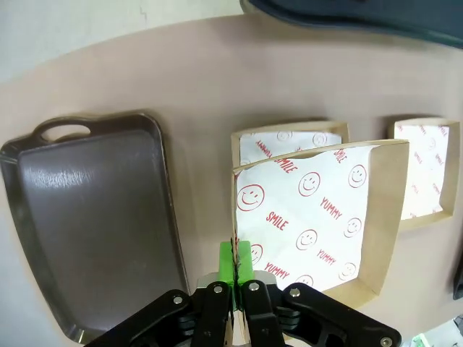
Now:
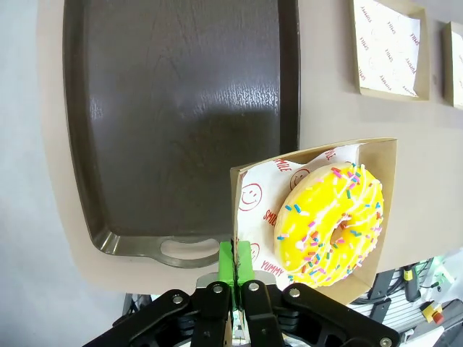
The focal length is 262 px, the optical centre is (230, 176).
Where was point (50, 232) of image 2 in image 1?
hidden
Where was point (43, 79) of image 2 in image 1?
[6, 218]
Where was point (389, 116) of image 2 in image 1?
hidden
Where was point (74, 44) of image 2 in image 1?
[16, 201]
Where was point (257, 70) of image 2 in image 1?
[149, 231]
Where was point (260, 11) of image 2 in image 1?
[142, 174]
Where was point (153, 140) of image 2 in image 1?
[86, 277]
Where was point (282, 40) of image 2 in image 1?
[165, 203]
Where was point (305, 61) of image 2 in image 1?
[194, 216]
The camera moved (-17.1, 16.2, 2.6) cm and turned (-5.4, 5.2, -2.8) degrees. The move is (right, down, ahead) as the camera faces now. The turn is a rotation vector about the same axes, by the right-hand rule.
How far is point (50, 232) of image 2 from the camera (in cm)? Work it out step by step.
Same point in image 1: hidden, so can't triangulate
Depth by eye ≈ 132.6 cm
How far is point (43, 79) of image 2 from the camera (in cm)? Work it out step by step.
Same point in image 1: (6, 218)
Lens distortion: too large to triangulate
Depth by eye ≈ 28.2 cm
